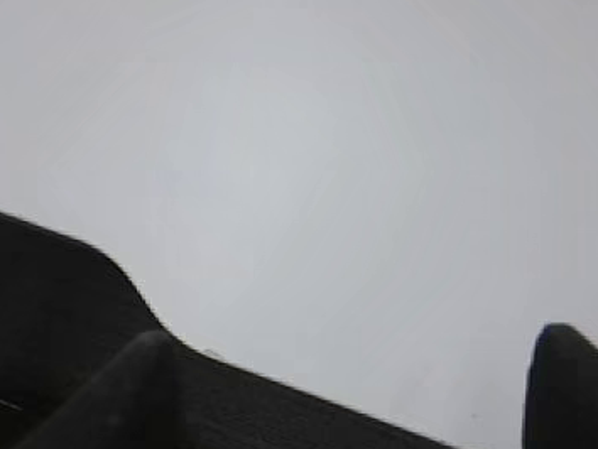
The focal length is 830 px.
Prompt: Less than 78 cm from the camera: is that where the point at (44, 39) is?
[A] Yes
[B] No
Response: [A] Yes

Prompt: Which is at less depth: the point at (171, 443) or the point at (75, 225)?
[A] the point at (75, 225)
[B] the point at (171, 443)
Response: [B] the point at (171, 443)

Prompt: From where the camera is, is the point at (445, 392) the more distant one compared to the point at (98, 378)?
[A] Yes
[B] No
Response: [A] Yes

